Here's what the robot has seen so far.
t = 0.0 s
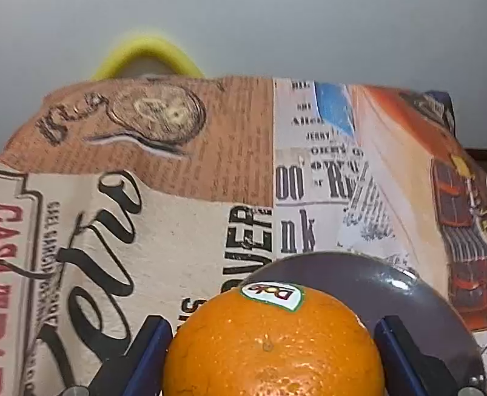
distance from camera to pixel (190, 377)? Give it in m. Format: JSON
{"value_m": 0.09}

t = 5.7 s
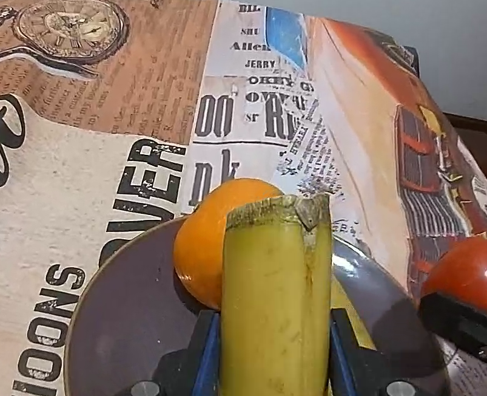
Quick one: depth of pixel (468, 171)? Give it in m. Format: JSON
{"value_m": 0.36}

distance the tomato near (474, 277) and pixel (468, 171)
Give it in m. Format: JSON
{"value_m": 0.29}

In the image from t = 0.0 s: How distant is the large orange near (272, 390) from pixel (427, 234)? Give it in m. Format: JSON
{"value_m": 0.32}

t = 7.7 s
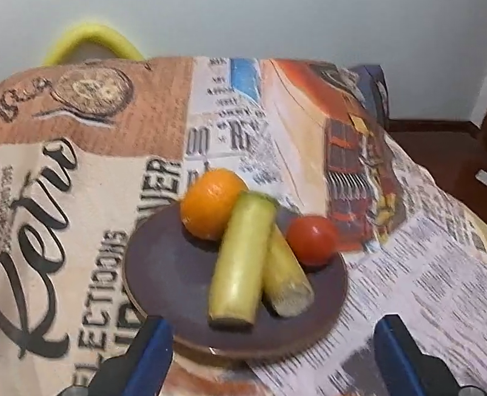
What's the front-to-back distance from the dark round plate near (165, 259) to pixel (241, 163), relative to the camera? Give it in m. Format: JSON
{"value_m": 0.13}

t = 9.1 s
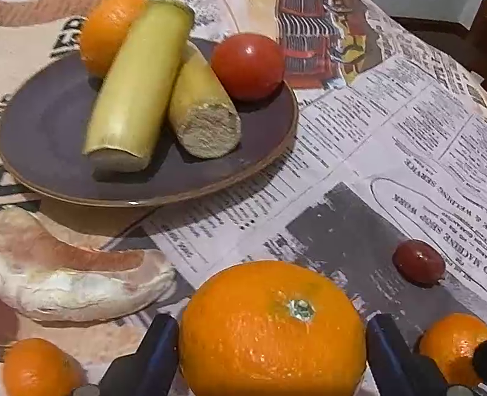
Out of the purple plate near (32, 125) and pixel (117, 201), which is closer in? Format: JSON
{"value": "pixel (117, 201)"}

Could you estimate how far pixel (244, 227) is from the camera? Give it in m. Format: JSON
{"value_m": 0.19}

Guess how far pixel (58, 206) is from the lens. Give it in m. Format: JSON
{"value_m": 0.19}

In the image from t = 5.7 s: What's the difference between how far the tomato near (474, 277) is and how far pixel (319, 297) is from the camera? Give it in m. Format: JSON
{"value_m": 0.03}

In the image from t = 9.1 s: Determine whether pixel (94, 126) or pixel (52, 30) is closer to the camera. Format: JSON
{"value": "pixel (94, 126)"}

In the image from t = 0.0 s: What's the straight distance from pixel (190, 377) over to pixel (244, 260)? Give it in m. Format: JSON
{"value_m": 0.23}

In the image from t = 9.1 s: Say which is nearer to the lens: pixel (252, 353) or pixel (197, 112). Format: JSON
{"value": "pixel (252, 353)"}

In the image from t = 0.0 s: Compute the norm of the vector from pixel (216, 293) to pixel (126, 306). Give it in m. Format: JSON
{"value_m": 0.07}

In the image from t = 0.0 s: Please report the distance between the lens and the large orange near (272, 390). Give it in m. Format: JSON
{"value_m": 0.08}

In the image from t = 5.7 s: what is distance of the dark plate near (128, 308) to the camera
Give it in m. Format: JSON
{"value_m": 0.17}

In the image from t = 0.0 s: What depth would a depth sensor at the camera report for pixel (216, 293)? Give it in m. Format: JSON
{"value_m": 0.29}

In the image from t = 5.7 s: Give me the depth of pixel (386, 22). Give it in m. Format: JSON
{"value_m": 1.27}

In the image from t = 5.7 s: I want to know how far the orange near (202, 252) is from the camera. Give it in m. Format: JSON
{"value_m": 0.16}

